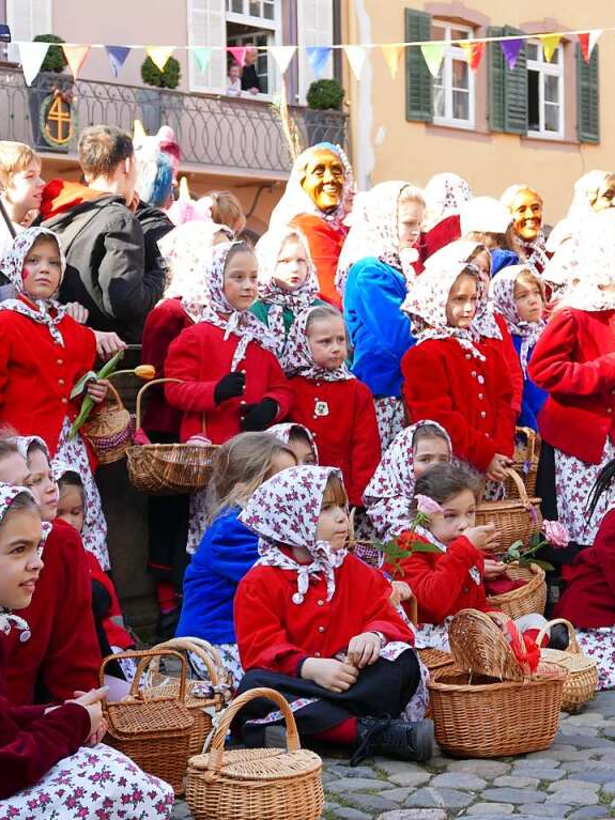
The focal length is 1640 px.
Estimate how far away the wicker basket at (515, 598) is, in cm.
726.6
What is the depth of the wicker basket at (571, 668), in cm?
646.1
